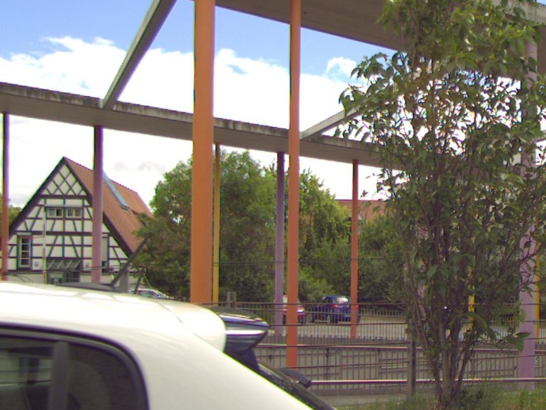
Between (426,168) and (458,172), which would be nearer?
(426,168)

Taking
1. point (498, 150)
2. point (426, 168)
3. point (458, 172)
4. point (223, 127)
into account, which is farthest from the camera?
point (223, 127)

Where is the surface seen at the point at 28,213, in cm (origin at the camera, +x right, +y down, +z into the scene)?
(-1913, 85, 5928)

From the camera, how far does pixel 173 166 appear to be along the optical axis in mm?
30493

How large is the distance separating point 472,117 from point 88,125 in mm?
17418

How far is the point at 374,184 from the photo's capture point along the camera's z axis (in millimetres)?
6763

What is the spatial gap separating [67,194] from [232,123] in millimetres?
40923

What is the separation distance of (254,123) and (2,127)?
6.99m

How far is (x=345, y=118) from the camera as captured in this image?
6291 millimetres

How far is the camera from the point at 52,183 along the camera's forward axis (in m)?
59.4

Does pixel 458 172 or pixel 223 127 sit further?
pixel 223 127

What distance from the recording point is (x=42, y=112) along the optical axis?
21658 mm

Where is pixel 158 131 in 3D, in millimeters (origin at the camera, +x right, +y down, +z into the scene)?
(-3482, -2199, 22969)

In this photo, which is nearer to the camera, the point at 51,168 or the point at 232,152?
the point at 232,152

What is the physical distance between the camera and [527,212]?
570cm

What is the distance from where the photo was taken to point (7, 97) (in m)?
20.1

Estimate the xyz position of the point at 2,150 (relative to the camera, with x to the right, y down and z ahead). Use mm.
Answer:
(-7484, -1395, 21262)

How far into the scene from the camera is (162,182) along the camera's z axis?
3187 cm

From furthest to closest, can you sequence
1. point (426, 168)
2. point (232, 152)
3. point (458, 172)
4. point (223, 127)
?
point (232, 152), point (223, 127), point (458, 172), point (426, 168)

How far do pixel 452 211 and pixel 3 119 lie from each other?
17918 mm

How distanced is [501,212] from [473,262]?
0.54 m

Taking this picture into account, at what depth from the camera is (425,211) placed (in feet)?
18.5

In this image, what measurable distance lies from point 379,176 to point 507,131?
5.35ft
